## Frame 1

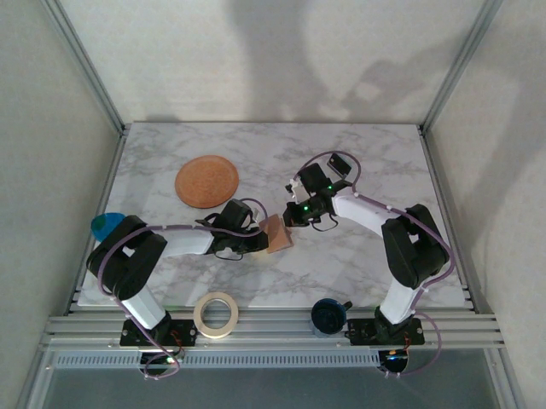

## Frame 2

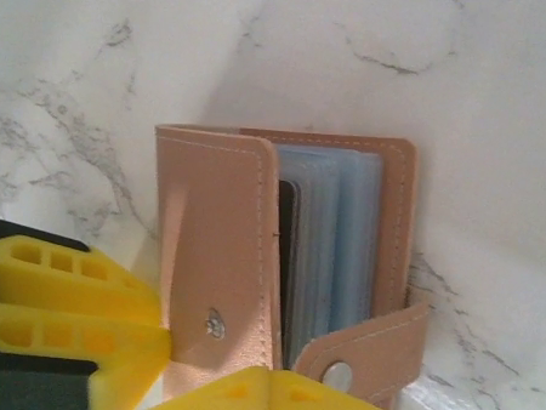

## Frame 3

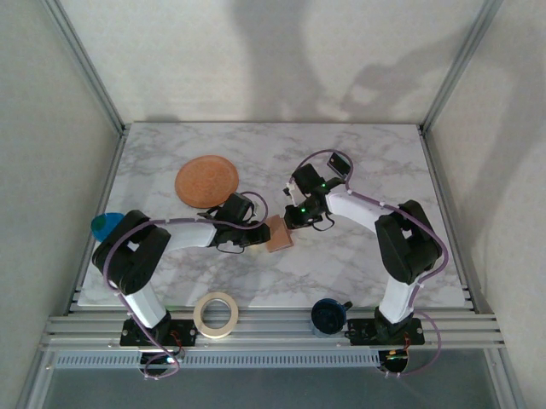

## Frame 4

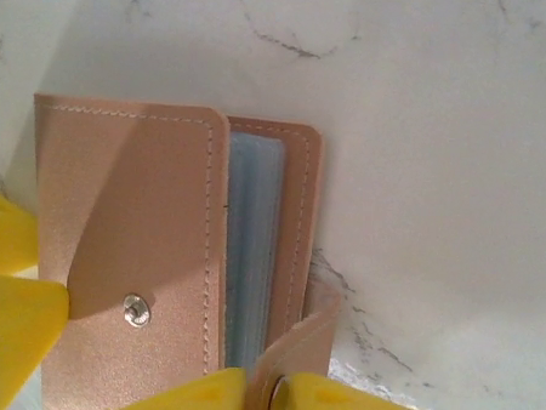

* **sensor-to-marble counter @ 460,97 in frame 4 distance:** 11.1 cm
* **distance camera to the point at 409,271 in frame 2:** 13.7 cm
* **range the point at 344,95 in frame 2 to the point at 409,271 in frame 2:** 5.4 cm
